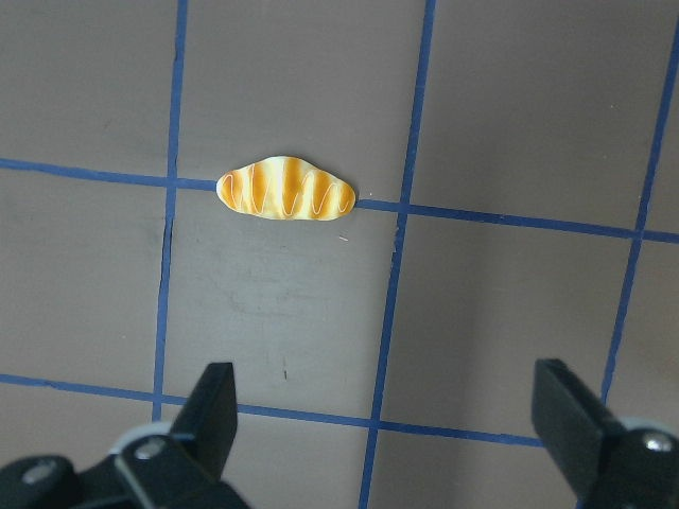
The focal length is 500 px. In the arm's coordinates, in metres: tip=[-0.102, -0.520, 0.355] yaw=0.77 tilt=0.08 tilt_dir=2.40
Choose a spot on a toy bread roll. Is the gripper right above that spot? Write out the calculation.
Toy bread roll: at (281, 186)
Going straight down, the gripper lands at: (369, 248)
Offset right in the image ~ -0.082 m
Offset up in the image ~ 0.064 m
Image right, in the arm's axes = (cos(yaw), sin(yaw)) = (cos(0.77), sin(0.77)) = (0.718, 0.696)
Image up, in the arm's axes = (-sin(yaw), cos(yaw)) = (-0.696, 0.718)
Move = offset right * image right + offset up * image up = -0.082 * (0.718, 0.696) + 0.064 * (-0.696, 0.718) = (-0.103, -0.011) m
Goal = tip + move = (-0.102, -0.520) + (-0.103, -0.011) = (-0.205, -0.531) m
Length of the move = sqrt((-0.103)**2 + (-0.011)**2) = 0.104 m
Lined up (within 0.02 m)? 0.104 >= 0.02, so no
